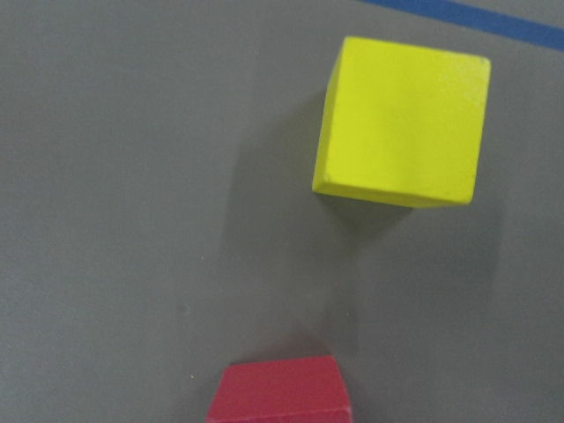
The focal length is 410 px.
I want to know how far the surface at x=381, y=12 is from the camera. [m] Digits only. 0.183
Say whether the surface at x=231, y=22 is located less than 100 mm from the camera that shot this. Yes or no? No
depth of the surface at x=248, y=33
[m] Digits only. 0.183
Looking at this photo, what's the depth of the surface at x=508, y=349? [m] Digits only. 0.186
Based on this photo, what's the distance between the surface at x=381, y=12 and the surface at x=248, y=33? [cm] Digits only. 6.0
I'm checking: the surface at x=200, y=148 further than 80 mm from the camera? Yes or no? Yes
